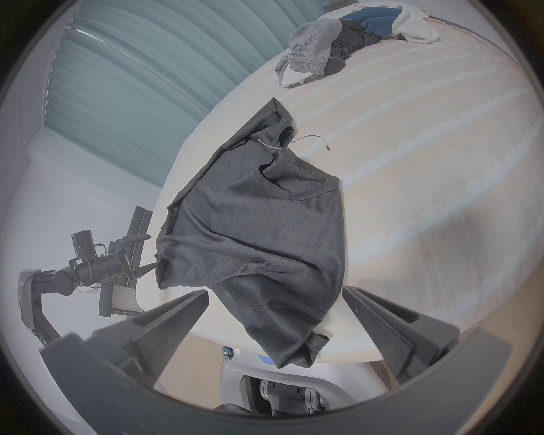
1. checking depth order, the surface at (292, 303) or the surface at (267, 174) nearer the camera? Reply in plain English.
Pretty sure it's the surface at (292, 303).
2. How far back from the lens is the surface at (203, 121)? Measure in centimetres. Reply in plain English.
The camera is 101.7 cm from the surface at (203, 121).
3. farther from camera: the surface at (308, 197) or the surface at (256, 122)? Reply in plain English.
Looks like the surface at (256, 122).
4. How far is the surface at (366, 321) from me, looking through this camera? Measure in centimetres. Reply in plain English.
Roughly 6.1 cm.
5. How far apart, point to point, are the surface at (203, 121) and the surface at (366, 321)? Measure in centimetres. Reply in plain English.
roughly 142.3 cm
